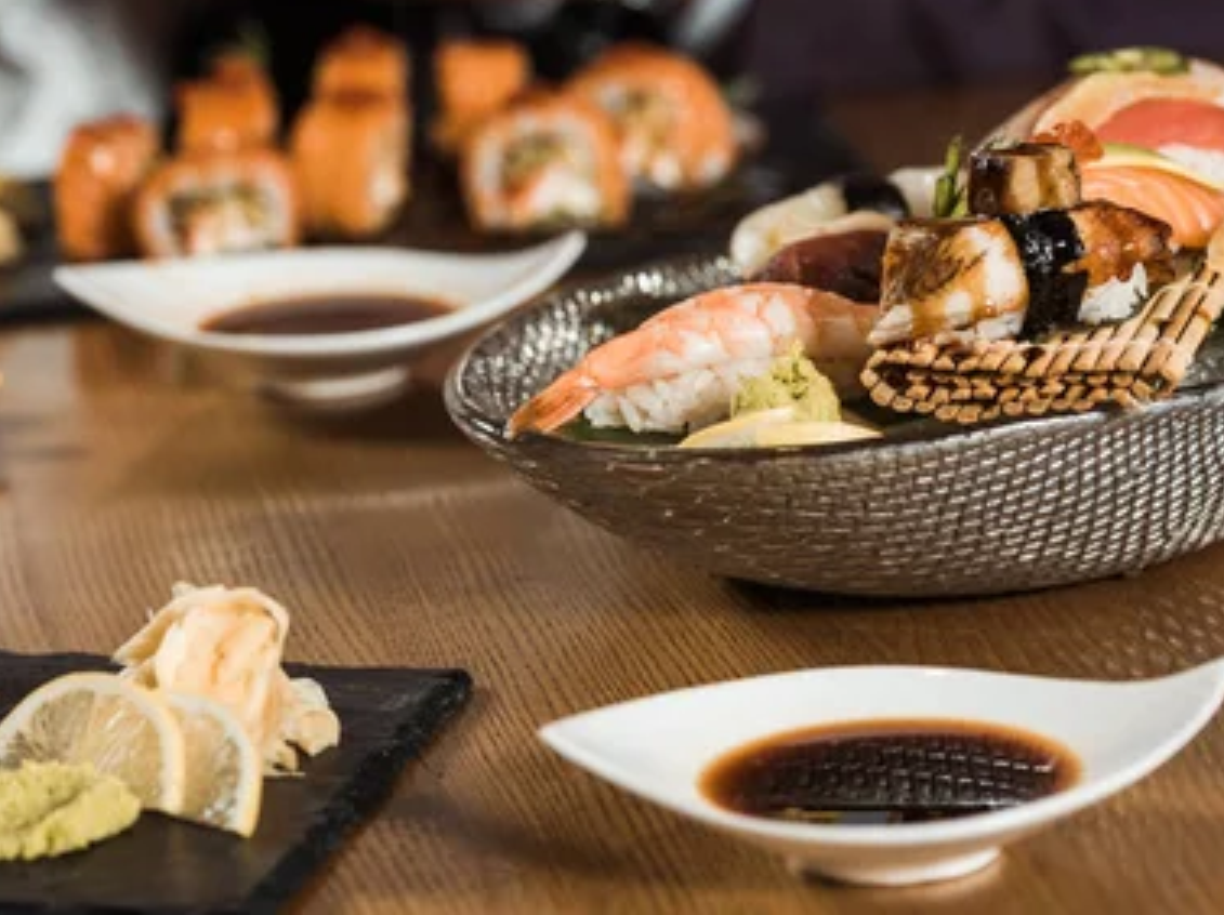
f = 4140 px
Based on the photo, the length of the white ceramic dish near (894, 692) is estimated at 4.6 inches.
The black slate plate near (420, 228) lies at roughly 47.0 inches from the camera.
